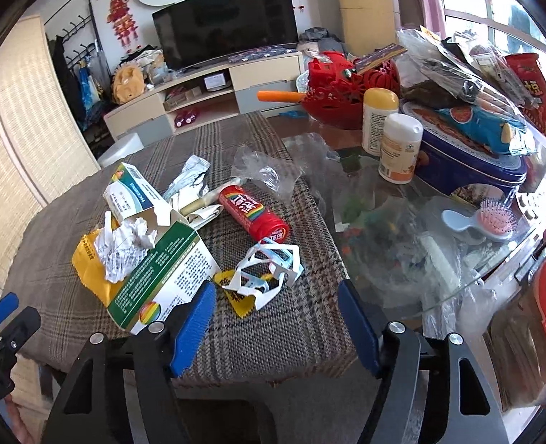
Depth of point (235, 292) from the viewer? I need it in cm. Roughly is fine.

18 cm

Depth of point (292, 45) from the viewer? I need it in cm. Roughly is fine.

135 cm

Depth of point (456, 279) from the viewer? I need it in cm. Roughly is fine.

16 cm

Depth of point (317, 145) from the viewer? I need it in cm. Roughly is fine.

38 cm

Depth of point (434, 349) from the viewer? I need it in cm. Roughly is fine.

6 cm

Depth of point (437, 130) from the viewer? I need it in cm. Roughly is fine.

22 cm

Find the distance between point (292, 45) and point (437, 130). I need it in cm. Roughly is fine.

173 cm

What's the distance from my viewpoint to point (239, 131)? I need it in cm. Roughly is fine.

43 cm

